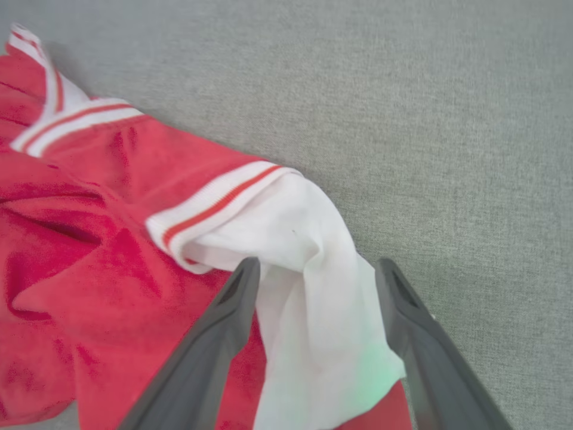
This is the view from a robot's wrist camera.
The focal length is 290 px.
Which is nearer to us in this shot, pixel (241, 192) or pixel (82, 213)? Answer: pixel (241, 192)
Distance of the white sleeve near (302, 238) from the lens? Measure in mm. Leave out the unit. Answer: 113
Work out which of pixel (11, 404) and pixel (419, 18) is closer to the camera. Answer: pixel (11, 404)
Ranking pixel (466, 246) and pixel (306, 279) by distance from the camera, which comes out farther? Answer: pixel (466, 246)
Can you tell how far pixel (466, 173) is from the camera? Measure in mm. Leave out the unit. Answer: 163
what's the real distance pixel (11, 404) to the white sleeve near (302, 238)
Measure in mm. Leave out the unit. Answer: 164
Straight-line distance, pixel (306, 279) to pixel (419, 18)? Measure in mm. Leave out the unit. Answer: 203
